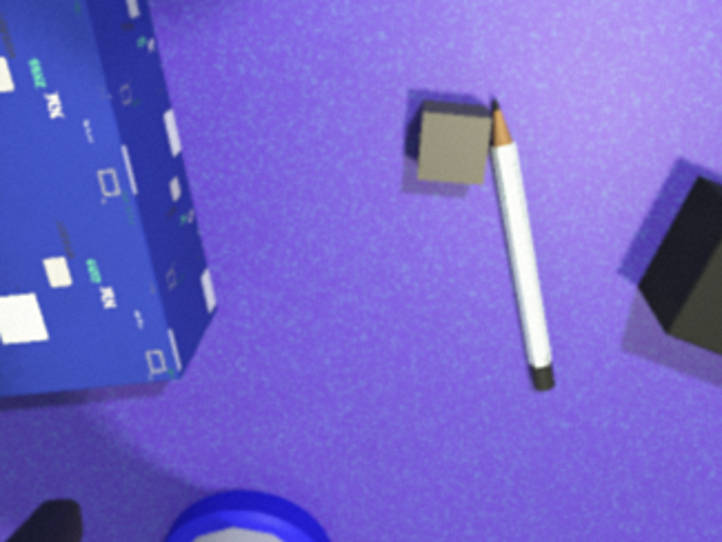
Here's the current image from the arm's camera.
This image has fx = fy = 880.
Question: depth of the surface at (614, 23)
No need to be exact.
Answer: 35 centimeters

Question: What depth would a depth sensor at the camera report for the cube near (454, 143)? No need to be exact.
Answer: 34 centimeters

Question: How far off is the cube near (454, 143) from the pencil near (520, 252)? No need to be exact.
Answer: 6 centimeters

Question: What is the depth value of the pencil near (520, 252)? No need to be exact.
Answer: 37 centimeters

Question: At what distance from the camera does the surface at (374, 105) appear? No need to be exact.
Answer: 37 centimeters

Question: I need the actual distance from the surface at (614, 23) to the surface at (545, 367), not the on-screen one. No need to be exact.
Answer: 15 centimeters

